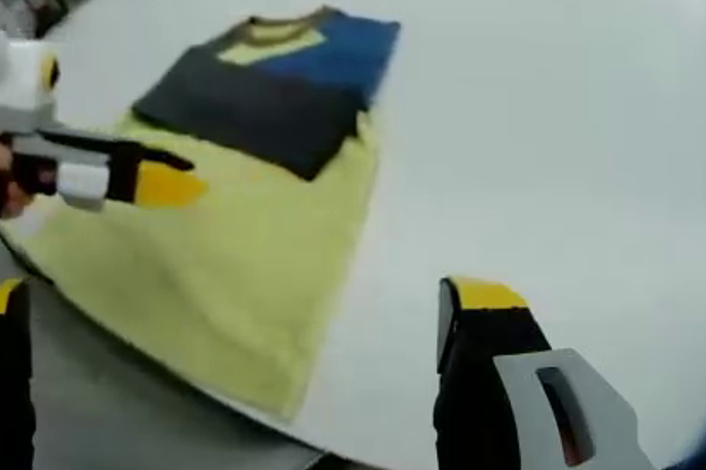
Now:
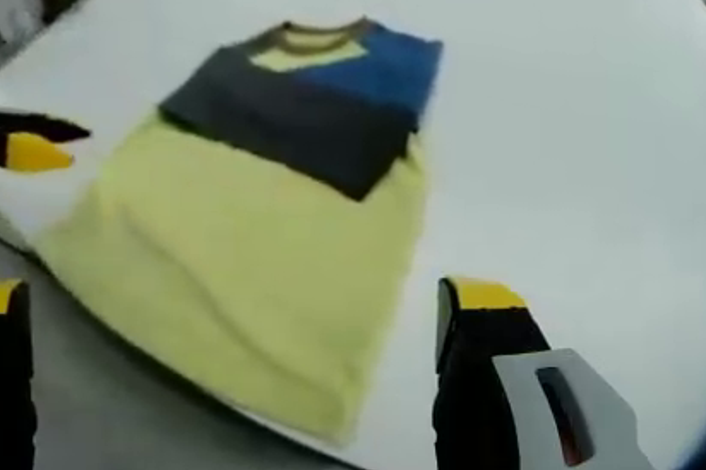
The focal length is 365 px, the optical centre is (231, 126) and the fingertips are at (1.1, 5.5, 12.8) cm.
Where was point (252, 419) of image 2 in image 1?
[215, 398]
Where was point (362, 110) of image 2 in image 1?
[312, 94]
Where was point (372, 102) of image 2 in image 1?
[325, 85]
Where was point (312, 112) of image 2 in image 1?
[268, 100]
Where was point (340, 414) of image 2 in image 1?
[288, 389]
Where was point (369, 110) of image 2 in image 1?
[319, 94]
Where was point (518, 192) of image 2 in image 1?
[472, 164]
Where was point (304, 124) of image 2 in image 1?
[260, 112]
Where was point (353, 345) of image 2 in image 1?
[302, 322]
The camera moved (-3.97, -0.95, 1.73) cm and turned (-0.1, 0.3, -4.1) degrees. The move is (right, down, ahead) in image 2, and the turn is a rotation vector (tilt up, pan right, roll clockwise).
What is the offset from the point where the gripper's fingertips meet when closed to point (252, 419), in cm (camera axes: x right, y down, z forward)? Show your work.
Same point in image 1: (215, 398)
Lens distortion: too large to triangulate
Estimated depth ≈ 17.1 cm
Right of the camera ≈ 1.3 cm
Down from the camera ≈ 18.0 cm
From the fingertips = (right, down, depth) − fingertips = (1.3, 18.0, 17.1) − (1.1, 5.5, 12.8) = (0.2, 12.5, 4.3) cm
Between the fingers? no
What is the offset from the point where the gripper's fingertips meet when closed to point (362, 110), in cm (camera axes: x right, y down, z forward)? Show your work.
Same point in image 1: (312, 94)
Lens distortion: too large to triangulate
Estimated depth ≈ 31.9 cm
Right of the camera ≈ 12.0 cm
Down from the camera ≈ -1.5 cm
From the fingertips = (right, down, depth) − fingertips = (12.0, -1.5, 31.9) − (1.1, 5.5, 12.8) = (10.9, -7.0, 19.1) cm
Between the fingers? no
